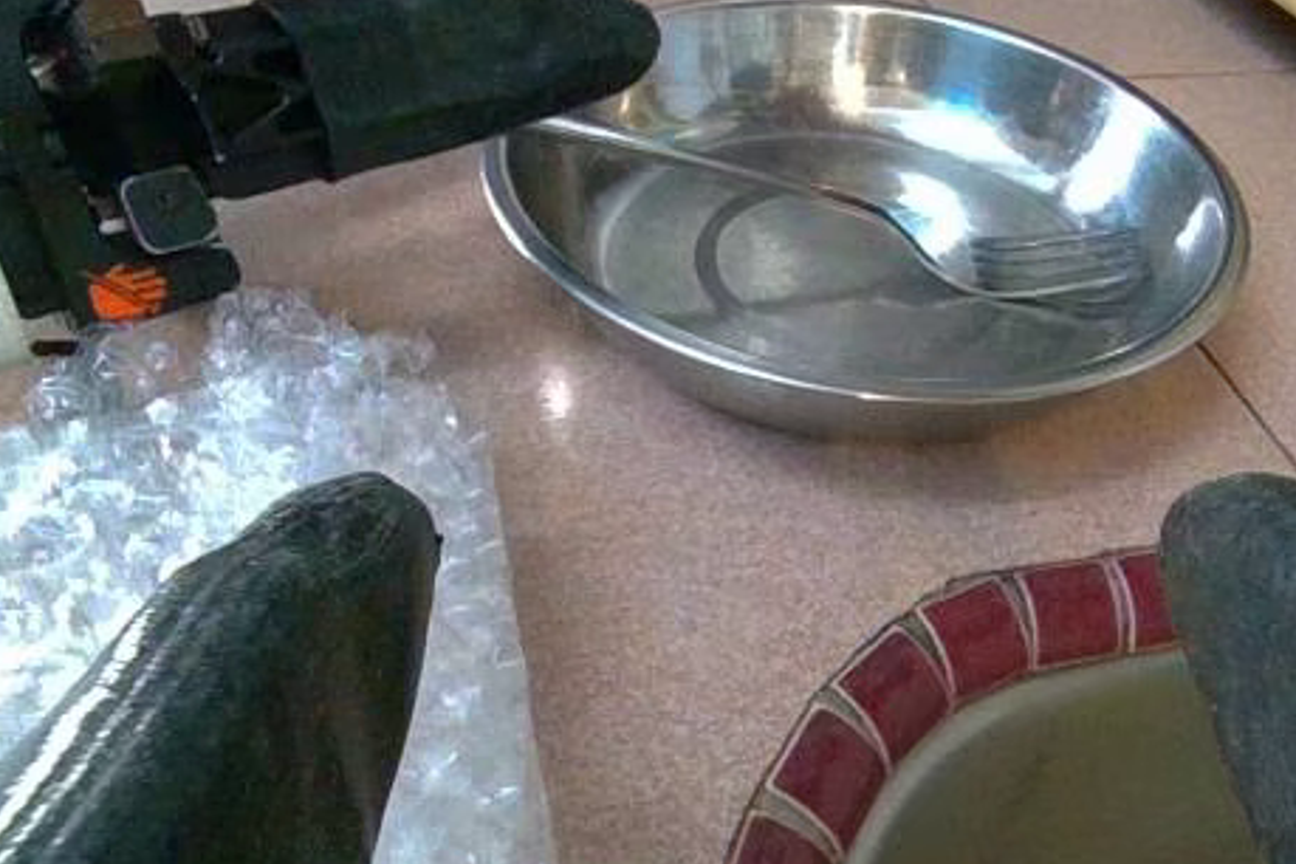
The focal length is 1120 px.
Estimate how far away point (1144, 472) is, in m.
0.23
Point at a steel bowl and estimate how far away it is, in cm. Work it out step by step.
Position in the image: (780, 306)
Opposite edges: (493, 201), (1246, 234)
Span in pixels = √((1246 - 493)² + (234 - 201)²) = 754 px
True span ≈ 15.8 cm
Distance from the camera = focal length × true span / span in pixels = 1120 × 15.8 / 754 = 23.5 cm
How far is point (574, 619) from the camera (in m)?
0.19
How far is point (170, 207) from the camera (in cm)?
17.8
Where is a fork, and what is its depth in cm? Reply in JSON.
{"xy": [1063, 264], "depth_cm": 27.1}
